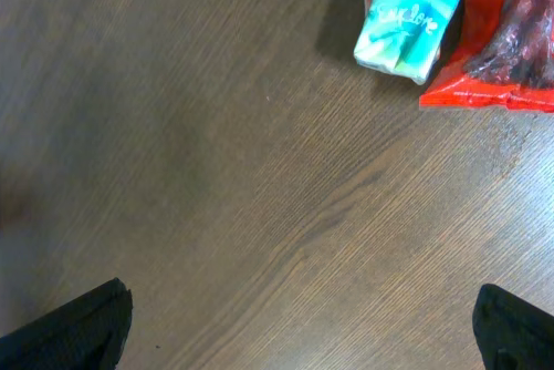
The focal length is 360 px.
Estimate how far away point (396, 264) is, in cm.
30.3
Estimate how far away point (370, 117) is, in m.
0.296
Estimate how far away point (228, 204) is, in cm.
33.1
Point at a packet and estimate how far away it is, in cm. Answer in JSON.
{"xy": [413, 0], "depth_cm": 23.3}
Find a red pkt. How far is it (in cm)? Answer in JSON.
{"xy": [507, 70], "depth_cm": 22.1}
